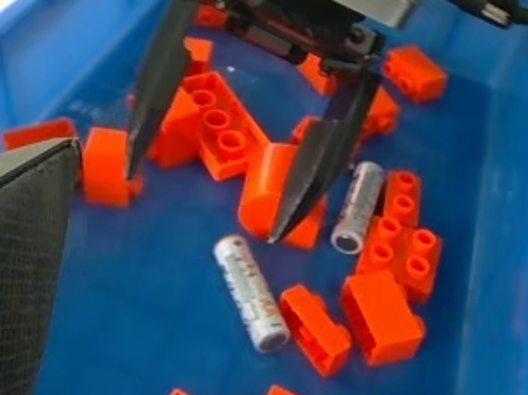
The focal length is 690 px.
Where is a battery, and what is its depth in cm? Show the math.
Location: (232, 254)
Endpoints: (225, 237), (275, 348)
Apparent size = √((275 − 225)² + (348 − 237)²) = 122 px
Physical size ≈ 4.4 cm
Distance from the camera = focal length × physical size ÷ apparent size = 690 × 4.4 ÷ 122 = 24.9 cm
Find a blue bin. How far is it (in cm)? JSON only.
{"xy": [143, 326], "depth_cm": 24.1}
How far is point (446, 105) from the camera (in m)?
0.359
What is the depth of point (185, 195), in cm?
28.7
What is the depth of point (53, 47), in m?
0.303
